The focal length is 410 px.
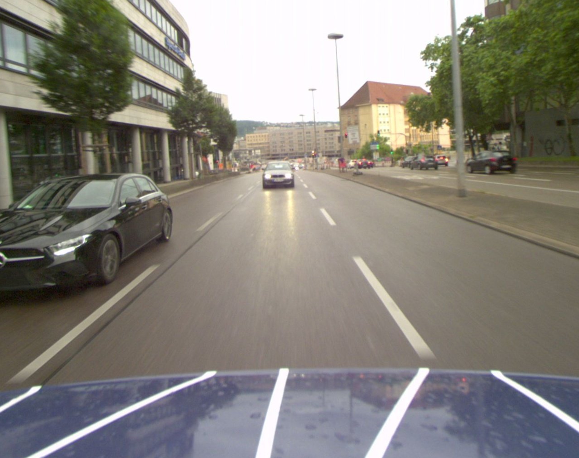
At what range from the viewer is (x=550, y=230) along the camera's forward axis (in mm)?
7685

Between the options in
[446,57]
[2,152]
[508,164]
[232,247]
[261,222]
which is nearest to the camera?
[232,247]

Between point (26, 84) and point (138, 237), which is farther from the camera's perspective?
point (26, 84)

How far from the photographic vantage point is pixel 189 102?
26.5 m

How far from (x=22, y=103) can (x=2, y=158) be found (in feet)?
7.70

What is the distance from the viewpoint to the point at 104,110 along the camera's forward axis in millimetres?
13350

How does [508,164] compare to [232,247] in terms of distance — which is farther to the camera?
[508,164]

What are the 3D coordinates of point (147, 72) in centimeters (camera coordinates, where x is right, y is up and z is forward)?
(-1097, 1207, 3045)

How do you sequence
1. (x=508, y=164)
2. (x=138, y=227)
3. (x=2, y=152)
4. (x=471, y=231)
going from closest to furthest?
(x=138, y=227) < (x=471, y=231) < (x=2, y=152) < (x=508, y=164)

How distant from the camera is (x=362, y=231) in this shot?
9065mm

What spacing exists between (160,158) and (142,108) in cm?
890

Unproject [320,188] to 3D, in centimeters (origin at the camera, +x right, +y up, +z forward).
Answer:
(154, 205, 2042)

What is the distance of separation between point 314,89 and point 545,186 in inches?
2059

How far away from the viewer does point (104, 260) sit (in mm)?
5449

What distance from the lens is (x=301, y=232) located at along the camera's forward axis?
9.21 m

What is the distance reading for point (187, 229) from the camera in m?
10.2

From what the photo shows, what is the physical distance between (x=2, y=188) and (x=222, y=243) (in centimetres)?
1242

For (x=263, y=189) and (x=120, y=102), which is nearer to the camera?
(x=120, y=102)

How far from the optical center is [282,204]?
14758 mm

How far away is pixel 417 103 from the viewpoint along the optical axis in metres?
50.8

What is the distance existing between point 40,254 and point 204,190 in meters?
18.6

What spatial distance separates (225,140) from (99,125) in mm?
29031

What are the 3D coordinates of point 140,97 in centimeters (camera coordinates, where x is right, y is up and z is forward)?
(-1108, 979, 2956)
